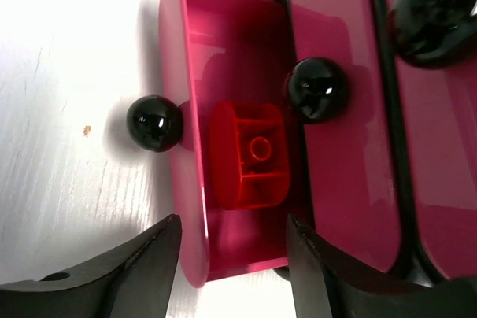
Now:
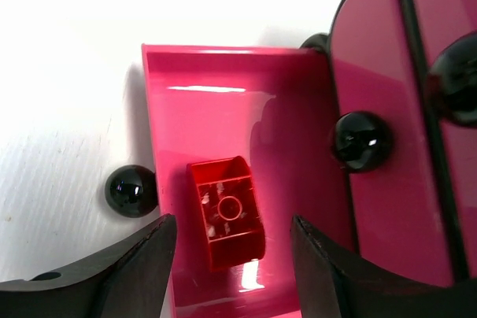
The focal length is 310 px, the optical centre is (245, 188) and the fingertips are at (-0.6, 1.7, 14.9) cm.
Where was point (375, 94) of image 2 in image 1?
[332, 41]
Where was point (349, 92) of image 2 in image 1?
[306, 38]
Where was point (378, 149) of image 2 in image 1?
[334, 97]
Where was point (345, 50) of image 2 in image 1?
out of view
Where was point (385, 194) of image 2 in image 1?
[339, 146]
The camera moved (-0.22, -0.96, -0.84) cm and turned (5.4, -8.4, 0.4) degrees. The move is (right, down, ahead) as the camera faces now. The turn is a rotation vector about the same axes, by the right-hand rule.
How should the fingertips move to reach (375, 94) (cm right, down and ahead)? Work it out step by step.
Same point in image 1: (332, 41)
Lens distortion: small
Corrected for the turn = (332, 41) rotated by (-5.4, 8.4, -0.4) degrees = (378, 68)
Disparity in y = 68 - 94 = -26 px
Pixels from centre = 68 - 188 = -120 px
Depth = (focal length * move down - pixels from centre * move ahead) / disparity = (310 * (-0.96) - (-120) * (-0.84)) / (-26) = (-297.6 - 100.8) / (-26) = -398.4 / (-26) = 15.3 cm
Right of the camera = (x - centre x) * depth / focal length = (375 - 245) * 15.3 / 310 = 6.4 cm
Down from the camera = (y - centre y) * depth / focal length = (94 - 188) * 15.3 / 310 = -4.6 cm
Offset = (right, down, depth) - fingertips = (6.4, -4.6, 15.3) - (-0.6, 1.7, 14.9) = (7.0, -6.3, 0.4) cm
Between the fingers? no
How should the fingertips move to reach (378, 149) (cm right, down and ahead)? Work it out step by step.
Same point in image 1: (334, 97)
Lens distortion: small
Corrected for the turn = (334, 97) rotated by (-5.4, 8.4, -0.4) degrees = (382, 123)
Disparity in y = 123 - 149 = -26 px
Pixels from centre = 123 - 188 = -65 px
Depth = (focal length * move down - pixels from centre * move ahead) / disparity = (310 * (-0.96) - (-65) * (-0.84)) / (-26) = (-297.6 - 54.6) / (-26) = -352.2 / (-26) = 13.5 cm
Right of the camera = (x - centre x) * depth / focal length = (378 - 245) * 13.5 / 310 = 5.8 cm
Down from the camera = (y - centre y) * depth / focal length = (149 - 188) * 13.5 / 310 = -1.7 cm
Offset = (right, down, depth) - fingertips = (5.8, -1.7, 13.5) - (-0.6, 1.7, 14.9) = (6.4, -3.4, -1.4) cm
Between the fingers? no
